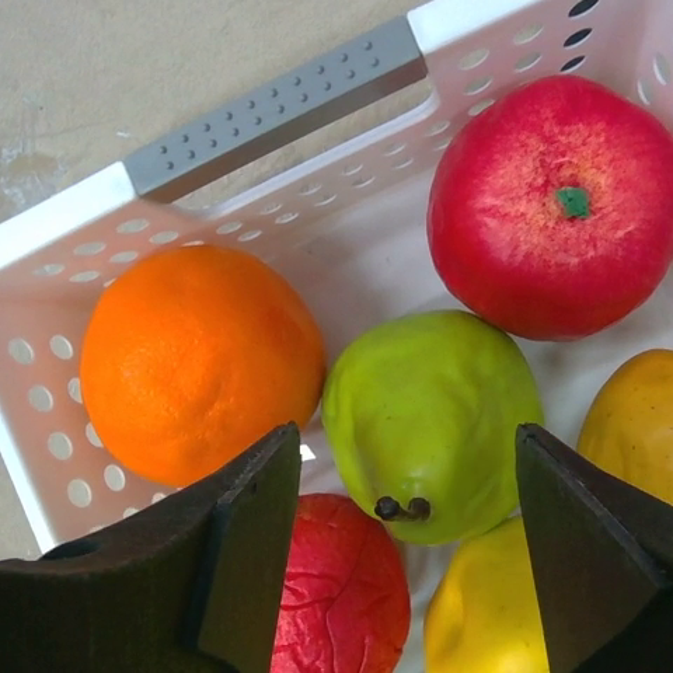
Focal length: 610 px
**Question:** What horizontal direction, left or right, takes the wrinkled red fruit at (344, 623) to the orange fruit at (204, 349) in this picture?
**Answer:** left

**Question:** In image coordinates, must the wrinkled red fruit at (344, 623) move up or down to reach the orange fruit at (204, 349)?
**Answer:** up

